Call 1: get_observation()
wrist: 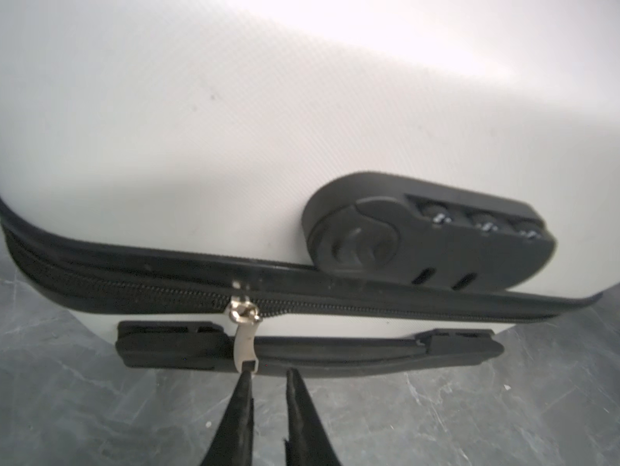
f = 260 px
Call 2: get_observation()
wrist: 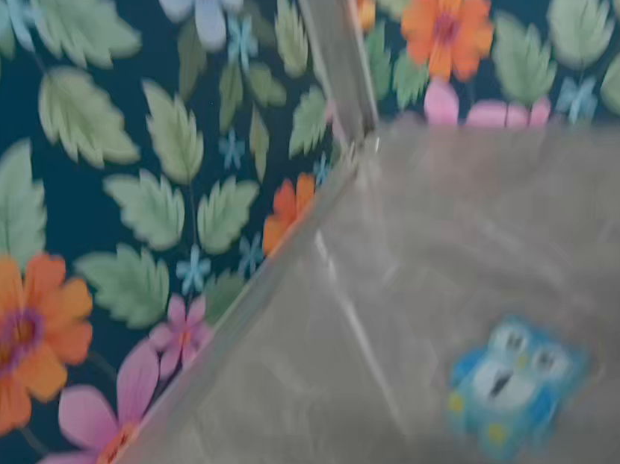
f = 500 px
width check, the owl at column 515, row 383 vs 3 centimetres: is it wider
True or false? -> True.
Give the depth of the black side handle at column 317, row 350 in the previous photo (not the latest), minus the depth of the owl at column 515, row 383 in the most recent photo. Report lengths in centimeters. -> -14.5 centimetres.
